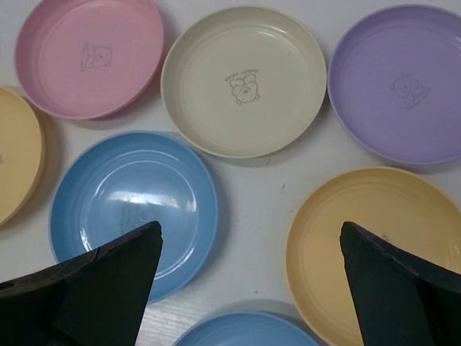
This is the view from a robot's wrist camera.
Input: Which vertical edge of the frame is the closest one to the yellow-orange plate at (21, 139), right or left?
Output: Left
Input: For a grab at the centre of this view, which way should the robot correct to get the yellow-orange plate at (21, 139), right or left?
Output: Left
Input: To slide the pink plate at (89, 55) away from the centre of the photo, which side of it should I push, right or left?
Output: Right
